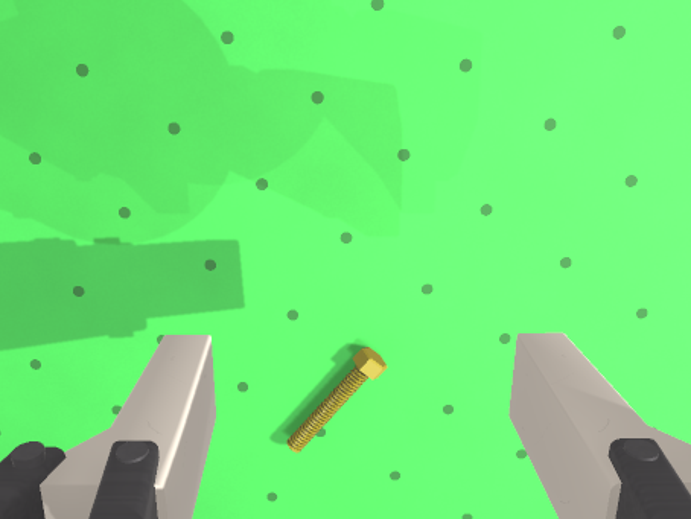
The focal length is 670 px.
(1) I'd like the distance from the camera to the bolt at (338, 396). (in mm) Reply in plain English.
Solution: Maybe 219 mm.
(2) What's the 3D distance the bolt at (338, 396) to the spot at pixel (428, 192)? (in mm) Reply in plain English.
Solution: They're about 71 mm apart.
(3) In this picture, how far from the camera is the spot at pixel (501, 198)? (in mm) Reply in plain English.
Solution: It's about 208 mm away.
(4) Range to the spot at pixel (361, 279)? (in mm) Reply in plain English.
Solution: 214 mm, roughly.
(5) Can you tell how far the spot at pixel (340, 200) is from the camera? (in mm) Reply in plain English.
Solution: That's 206 mm.
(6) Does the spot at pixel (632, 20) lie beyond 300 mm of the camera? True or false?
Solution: false
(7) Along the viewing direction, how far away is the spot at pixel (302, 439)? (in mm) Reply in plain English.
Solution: About 223 mm.
